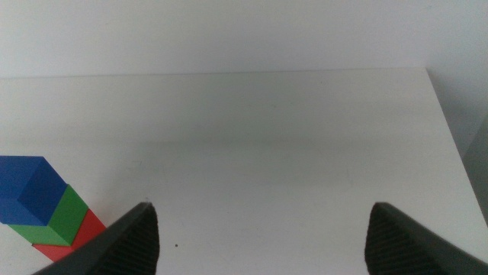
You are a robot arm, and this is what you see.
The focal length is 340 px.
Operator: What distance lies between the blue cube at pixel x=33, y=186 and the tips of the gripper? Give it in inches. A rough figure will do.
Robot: approximately 11 inches
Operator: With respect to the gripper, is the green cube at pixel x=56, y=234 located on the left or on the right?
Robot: left
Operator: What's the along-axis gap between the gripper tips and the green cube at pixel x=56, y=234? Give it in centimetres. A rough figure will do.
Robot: approximately 20 centimetres
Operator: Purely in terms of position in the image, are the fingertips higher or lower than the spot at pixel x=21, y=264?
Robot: higher
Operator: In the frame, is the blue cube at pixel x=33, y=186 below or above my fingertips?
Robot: above
